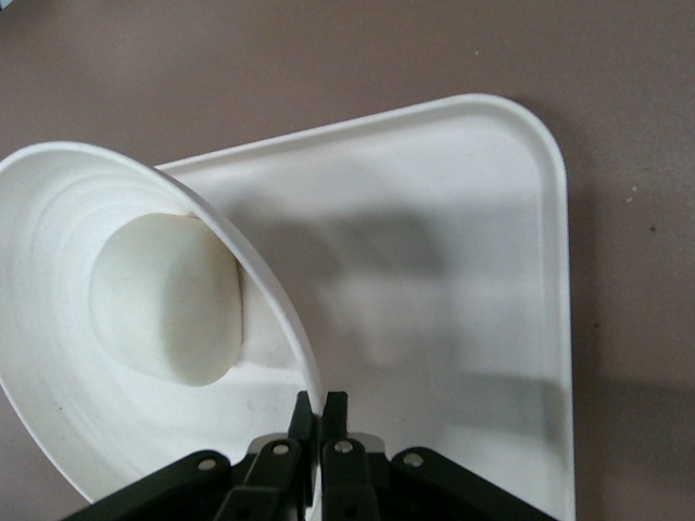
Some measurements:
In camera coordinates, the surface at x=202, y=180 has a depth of 0.239 m.
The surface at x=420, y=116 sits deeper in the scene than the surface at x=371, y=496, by 0.075 m.
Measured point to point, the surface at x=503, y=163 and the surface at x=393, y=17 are 0.078 m apart.
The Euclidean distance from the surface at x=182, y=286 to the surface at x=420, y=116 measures 0.111 m.
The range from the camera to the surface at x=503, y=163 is 0.151 m.
